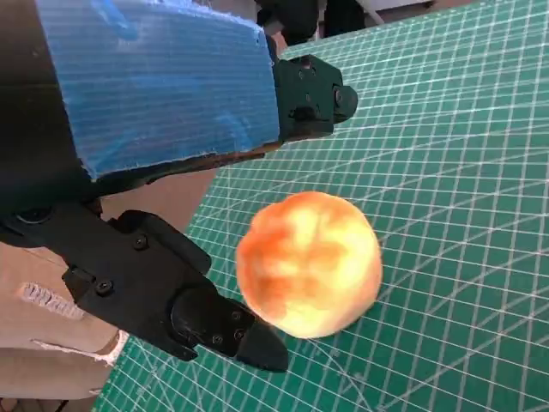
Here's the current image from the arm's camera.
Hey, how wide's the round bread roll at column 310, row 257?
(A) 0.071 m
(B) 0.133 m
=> A
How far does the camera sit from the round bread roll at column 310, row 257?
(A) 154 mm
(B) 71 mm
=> A
